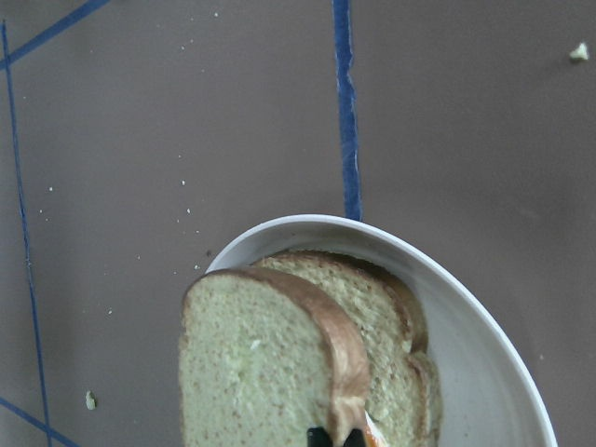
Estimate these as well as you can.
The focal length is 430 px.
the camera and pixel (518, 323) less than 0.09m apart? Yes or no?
no

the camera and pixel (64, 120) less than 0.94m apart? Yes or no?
yes

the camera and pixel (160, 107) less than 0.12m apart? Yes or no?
no

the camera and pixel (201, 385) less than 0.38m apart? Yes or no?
yes

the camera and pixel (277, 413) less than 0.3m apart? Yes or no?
yes

